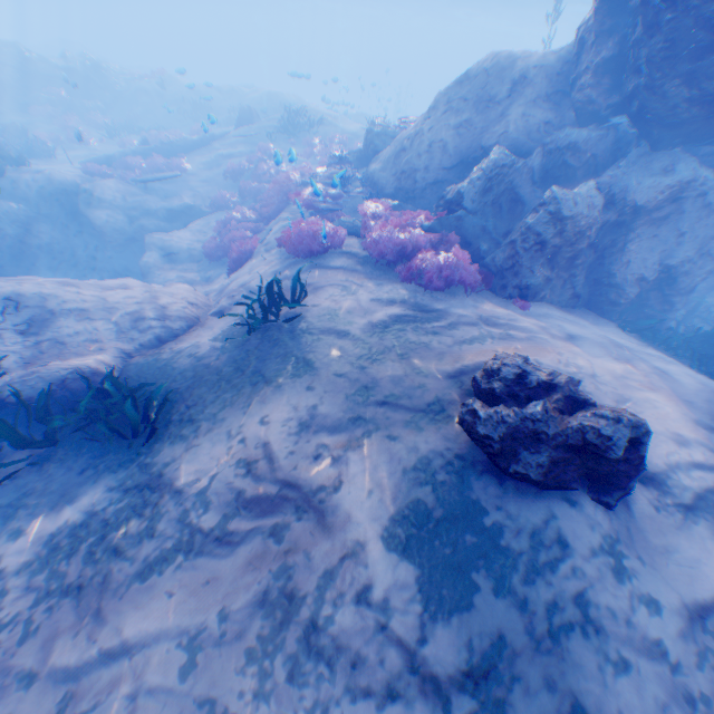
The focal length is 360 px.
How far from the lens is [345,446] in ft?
14.9

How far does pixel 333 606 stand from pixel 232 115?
34790 mm

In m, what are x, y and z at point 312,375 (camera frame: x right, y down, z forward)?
(-0.67, 0.28, 5.46)

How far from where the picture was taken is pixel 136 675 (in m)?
3.56

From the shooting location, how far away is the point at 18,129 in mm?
20625

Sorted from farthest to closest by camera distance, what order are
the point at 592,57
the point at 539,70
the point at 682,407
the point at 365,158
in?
the point at 365,158
the point at 539,70
the point at 592,57
the point at 682,407

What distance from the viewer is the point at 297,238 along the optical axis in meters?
8.71

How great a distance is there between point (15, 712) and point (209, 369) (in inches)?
173

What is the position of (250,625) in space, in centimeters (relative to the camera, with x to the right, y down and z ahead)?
(-109, 274, 364)

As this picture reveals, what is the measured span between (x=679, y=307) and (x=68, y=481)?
46.2ft

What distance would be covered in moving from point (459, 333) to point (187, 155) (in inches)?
855

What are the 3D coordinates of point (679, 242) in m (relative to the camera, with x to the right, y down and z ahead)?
(7.68, -2.72, 8.48)

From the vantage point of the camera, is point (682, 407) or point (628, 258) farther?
point (628, 258)

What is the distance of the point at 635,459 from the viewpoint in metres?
3.84

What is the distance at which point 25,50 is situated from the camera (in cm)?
2384

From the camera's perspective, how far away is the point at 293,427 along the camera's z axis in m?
4.86

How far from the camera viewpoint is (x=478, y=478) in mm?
4152

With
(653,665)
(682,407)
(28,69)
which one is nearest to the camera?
(653,665)

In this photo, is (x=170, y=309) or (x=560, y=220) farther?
(x=170, y=309)

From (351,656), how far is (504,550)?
1.83 meters

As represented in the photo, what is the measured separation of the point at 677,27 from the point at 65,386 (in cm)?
1278

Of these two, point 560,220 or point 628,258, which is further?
point 628,258

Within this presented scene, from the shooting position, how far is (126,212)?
52.3ft
